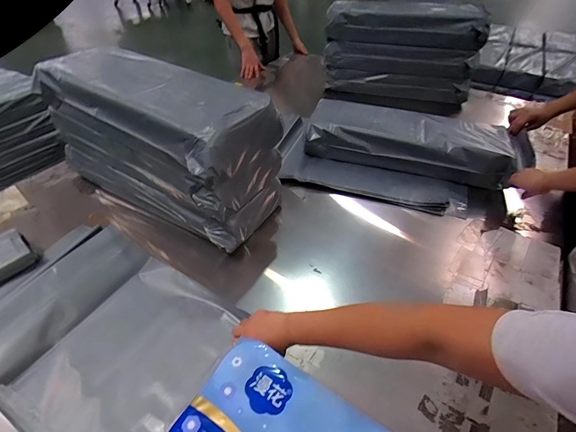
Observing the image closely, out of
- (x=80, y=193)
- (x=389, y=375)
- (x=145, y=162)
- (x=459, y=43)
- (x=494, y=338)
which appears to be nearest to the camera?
(x=494, y=338)

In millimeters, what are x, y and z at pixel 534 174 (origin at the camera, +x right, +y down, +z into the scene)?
(648, -108, 824)

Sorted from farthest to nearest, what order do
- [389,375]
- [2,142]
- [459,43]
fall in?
1. [2,142]
2. [459,43]
3. [389,375]

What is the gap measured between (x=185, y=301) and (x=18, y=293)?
0.316 m

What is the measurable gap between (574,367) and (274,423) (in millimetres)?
334

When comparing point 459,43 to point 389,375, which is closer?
point 389,375

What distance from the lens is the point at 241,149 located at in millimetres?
636

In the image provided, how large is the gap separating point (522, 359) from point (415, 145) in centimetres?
76.7

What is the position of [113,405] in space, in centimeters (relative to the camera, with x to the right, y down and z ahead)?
(-29.5, 32.1, 53.1)

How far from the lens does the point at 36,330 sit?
23.32 inches

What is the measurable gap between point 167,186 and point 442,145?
780mm

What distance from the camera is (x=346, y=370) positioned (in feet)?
1.870

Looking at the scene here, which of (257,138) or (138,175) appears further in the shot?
(138,175)

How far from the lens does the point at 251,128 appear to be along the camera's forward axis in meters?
0.636

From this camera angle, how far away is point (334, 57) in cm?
139.3

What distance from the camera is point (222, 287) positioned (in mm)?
884

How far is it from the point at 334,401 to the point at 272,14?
192.5 cm

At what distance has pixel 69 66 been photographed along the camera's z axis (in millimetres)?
753

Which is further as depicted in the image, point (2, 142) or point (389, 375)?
point (2, 142)

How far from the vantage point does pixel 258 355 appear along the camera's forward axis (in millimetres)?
478

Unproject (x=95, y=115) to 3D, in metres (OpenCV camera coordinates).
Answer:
(-0.437, -0.228, 0.713)

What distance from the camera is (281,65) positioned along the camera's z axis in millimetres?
2016

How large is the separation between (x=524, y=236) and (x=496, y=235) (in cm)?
8.3
